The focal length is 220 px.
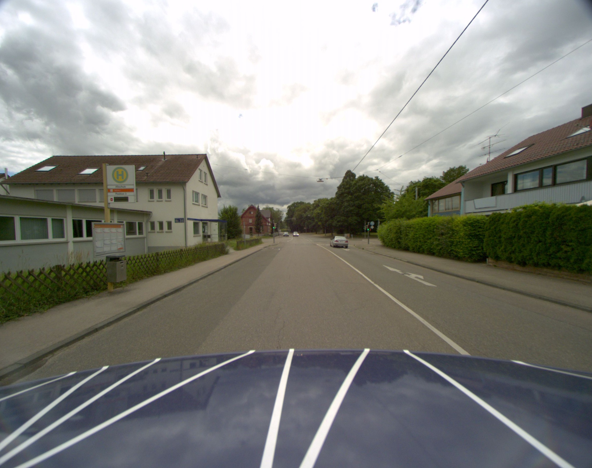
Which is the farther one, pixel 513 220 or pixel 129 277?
pixel 513 220

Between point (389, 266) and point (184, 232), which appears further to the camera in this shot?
point (184, 232)

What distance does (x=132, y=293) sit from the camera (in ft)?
21.0

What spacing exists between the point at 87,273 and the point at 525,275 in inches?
607

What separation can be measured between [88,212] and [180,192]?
740cm

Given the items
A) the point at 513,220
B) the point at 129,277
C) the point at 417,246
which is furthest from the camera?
the point at 417,246

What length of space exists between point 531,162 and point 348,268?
47.9 feet

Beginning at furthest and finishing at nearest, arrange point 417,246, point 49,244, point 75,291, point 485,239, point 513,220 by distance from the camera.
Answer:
point 417,246, point 49,244, point 485,239, point 513,220, point 75,291

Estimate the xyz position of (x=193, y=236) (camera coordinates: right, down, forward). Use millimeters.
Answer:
(-10569, 240, 22628)

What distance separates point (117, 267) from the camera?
606cm

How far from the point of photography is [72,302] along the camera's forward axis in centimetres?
533

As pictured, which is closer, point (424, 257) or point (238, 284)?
point (238, 284)

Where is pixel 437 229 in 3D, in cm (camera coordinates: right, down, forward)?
(919, -26, 1467)

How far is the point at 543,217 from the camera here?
833cm

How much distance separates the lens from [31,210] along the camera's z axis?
39.3 ft

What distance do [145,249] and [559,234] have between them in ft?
89.1

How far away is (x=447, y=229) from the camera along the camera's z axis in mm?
13518

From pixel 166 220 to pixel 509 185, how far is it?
28.7 meters

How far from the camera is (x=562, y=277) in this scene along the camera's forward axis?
7846 millimetres

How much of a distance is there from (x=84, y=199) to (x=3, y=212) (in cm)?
1247

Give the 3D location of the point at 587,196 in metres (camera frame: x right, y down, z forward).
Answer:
(15.65, -1.98, 12.31)

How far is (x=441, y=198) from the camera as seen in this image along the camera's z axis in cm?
2590

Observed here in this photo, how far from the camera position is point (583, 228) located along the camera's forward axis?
7163 millimetres
